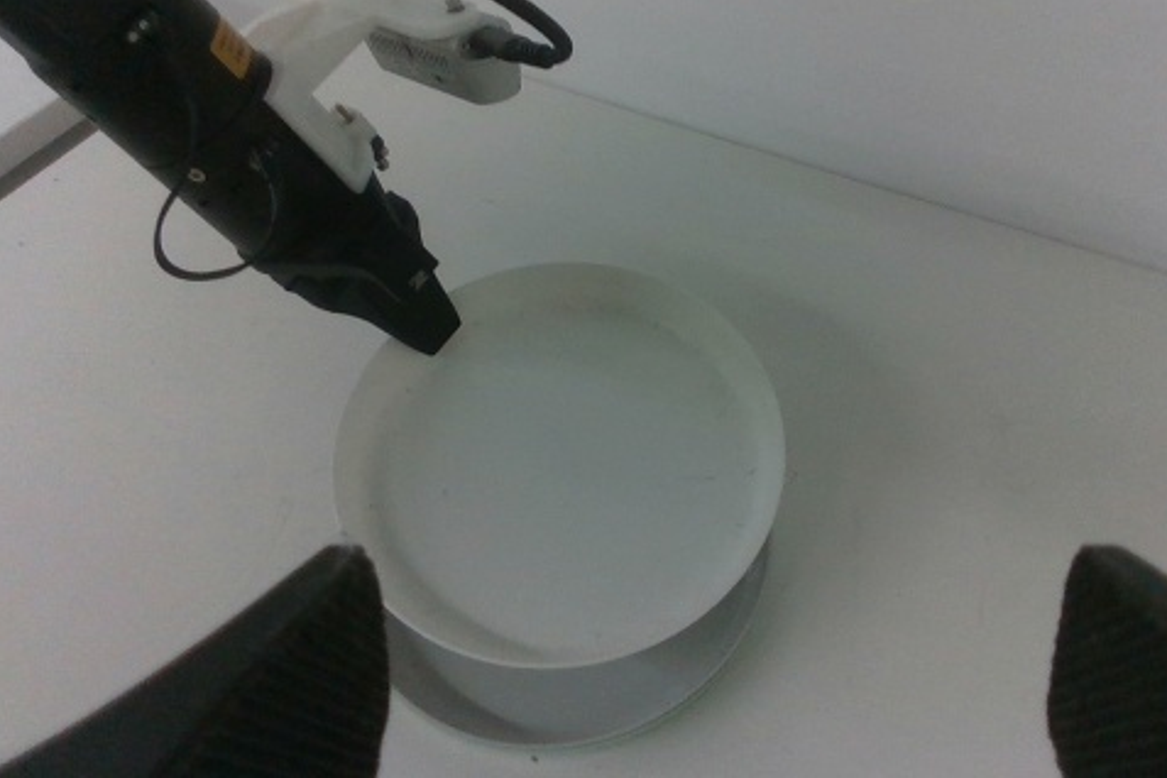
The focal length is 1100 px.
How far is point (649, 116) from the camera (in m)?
0.730
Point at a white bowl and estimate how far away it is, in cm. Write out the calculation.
Pixel: (566, 461)
Edge pixels: (496, 273), (645, 726)
Size in the image = sqrt((645 - 496)^2 + (726 - 273)^2) = 477 px
Actual size: about 21.6 cm
Distance from the camera = focal length * actual size / size in the image = 1100 * 21.6 / 477 = 49.8 cm
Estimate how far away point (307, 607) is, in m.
0.099
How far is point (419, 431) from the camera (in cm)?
52.2
